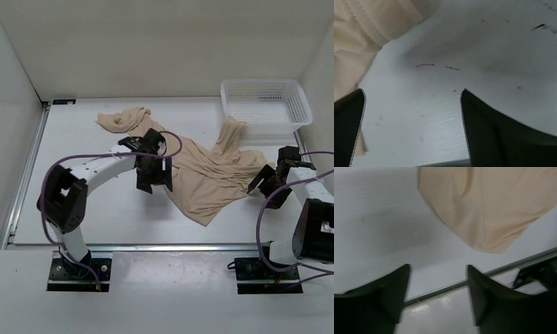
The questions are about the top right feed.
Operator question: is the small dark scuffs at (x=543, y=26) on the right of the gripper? yep
